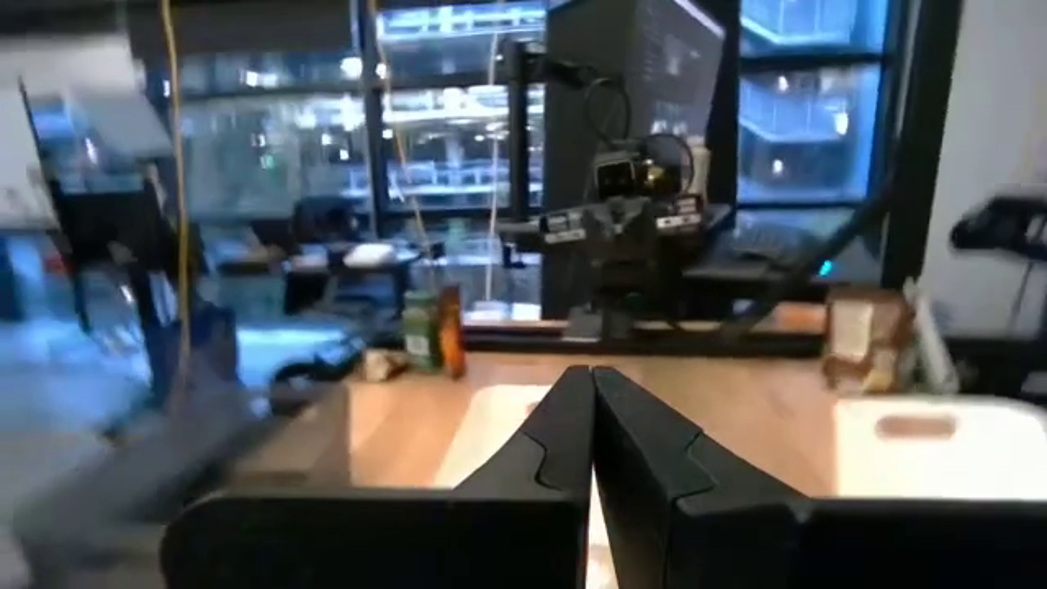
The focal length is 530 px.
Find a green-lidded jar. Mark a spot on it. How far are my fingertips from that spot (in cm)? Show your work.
Where the fingertips would meet: pixel (577, 392), depth ≈ 11.0 cm
Green-lidded jar: pixel (419, 313), depth ≈ 69.7 cm
Forward = object depth - fingertip depth = 69.7 - 11.0 = 58.7 cm
Right of the fingertips ≈ -15.3 cm
Down from the fingertips ≈ -0.2 cm
Total distance = sqrt(forward^2 + right^2 + down^2) = sqrt(58.7^2 + (-15.3)^2 + (-0.2)^2) = 60.7 cm
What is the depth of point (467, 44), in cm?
323.1
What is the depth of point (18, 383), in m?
3.093
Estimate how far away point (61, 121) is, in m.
2.817
